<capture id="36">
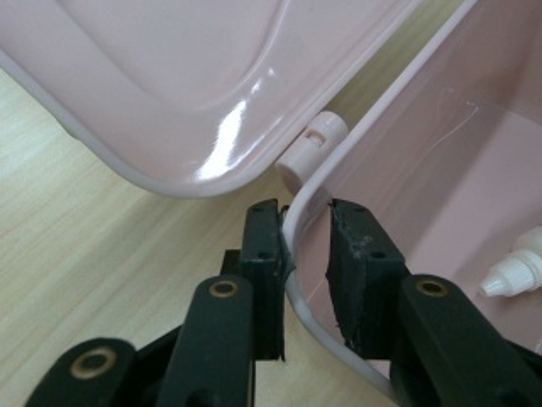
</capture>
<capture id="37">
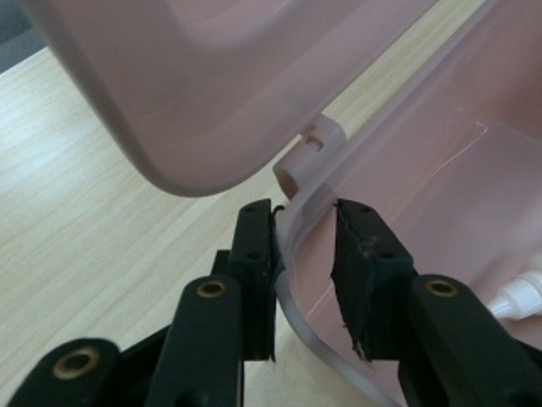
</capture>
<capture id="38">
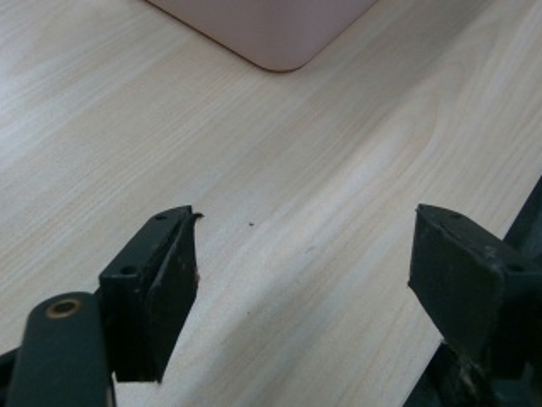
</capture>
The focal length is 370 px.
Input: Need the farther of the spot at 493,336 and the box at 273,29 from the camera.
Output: the box at 273,29
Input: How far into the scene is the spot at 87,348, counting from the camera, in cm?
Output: about 5.5 cm
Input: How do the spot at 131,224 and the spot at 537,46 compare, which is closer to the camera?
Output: the spot at 131,224
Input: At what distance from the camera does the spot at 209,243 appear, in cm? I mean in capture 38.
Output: about 15.2 cm
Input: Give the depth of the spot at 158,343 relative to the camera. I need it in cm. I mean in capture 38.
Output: about 7.2 cm
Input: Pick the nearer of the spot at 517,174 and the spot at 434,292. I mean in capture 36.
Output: the spot at 434,292
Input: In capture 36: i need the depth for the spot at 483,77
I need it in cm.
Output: about 22.9 cm
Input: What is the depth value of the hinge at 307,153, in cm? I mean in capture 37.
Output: about 7.6 cm
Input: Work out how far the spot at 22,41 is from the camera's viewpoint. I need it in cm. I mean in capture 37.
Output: about 137.9 cm
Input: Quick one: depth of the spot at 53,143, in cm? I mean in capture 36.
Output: about 25.9 cm
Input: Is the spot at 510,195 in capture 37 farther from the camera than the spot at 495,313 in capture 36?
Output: yes
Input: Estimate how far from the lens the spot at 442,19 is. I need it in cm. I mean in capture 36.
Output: about 29.2 cm
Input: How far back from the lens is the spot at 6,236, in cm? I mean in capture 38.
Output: about 15.5 cm
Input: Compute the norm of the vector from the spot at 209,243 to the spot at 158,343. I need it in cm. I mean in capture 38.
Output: about 8.1 cm
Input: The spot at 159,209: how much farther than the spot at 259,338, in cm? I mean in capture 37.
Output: about 16.4 cm
